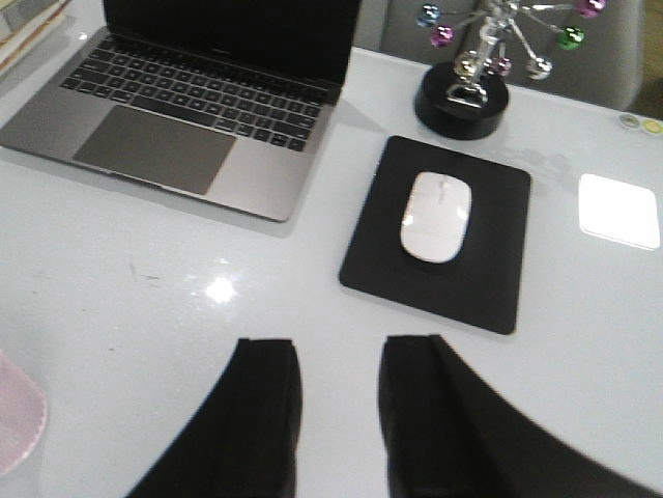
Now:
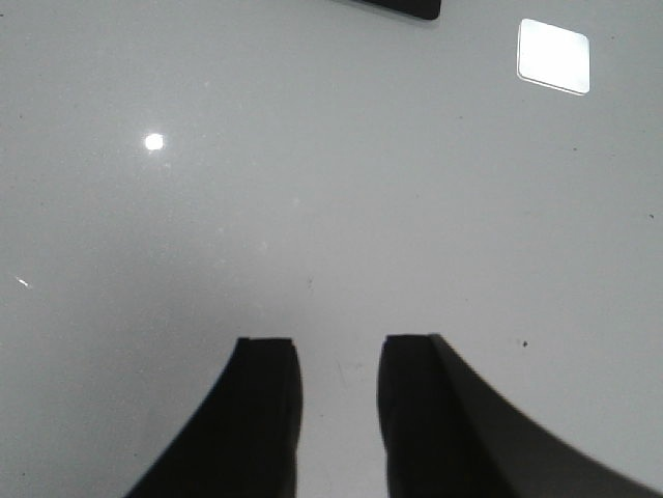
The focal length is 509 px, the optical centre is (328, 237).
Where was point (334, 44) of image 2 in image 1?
hidden
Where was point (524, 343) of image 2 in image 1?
out of view
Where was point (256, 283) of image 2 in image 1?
out of view
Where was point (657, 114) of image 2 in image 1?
out of view
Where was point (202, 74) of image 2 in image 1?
hidden
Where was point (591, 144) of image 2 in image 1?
out of view
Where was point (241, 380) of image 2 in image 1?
on the gripper
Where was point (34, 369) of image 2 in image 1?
out of view
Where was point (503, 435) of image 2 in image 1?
on the gripper
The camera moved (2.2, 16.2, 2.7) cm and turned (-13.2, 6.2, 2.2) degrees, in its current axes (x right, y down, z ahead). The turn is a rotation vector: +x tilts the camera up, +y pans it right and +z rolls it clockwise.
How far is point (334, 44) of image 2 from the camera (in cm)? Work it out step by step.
Match in image 1: hidden, so can't triangulate
Estimated depth ≈ 41.4 cm
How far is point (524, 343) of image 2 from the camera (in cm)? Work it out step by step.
Match in image 1: out of view, so can't triangulate
Estimated depth ≈ 34.3 cm
